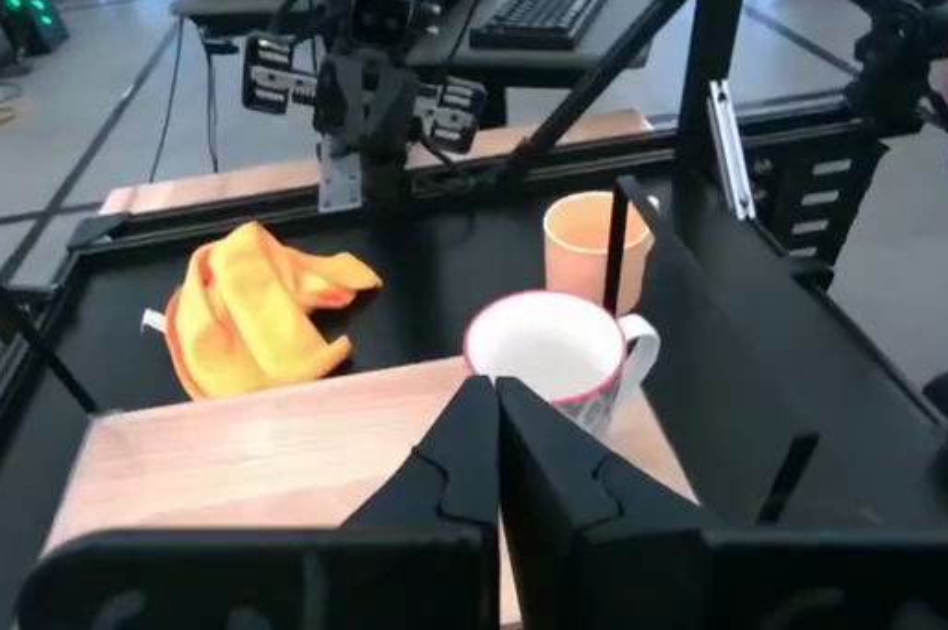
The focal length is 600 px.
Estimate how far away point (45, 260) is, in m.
2.56
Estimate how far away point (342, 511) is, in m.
0.37
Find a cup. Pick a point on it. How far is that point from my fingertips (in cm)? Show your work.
Where the fingertips would meet: pixel (495, 409), depth ≈ 11.0 cm
Cup: pixel (543, 338), depth ≈ 32.2 cm
Ahead = object depth - fingertip depth = 32.2 - 11.0 = 21.2 cm
Right of the fingertips ≈ 4.5 cm
Down from the fingertips ≈ -0.1 cm
Straight-line distance = √(ahead² + right² + down²) = √(21.2² + 4.5² + (-0.1)²) = 21.7 cm
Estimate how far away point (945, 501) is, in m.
0.38
